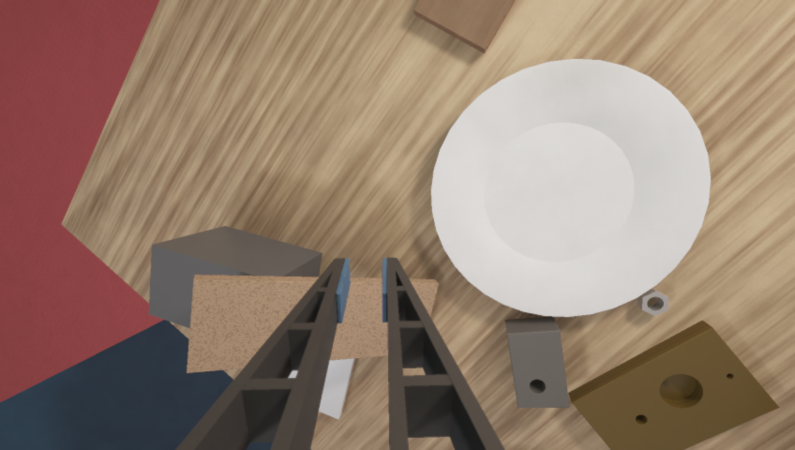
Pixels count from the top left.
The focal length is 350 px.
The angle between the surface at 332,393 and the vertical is 90°.
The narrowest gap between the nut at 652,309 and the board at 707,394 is 2.3 cm.
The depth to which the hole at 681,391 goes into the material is 0.9 cm.
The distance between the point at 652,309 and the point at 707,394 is 6.9 cm.
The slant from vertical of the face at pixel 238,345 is 53°.
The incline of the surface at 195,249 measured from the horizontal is 90°.
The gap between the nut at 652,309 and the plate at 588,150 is 0.8 cm.
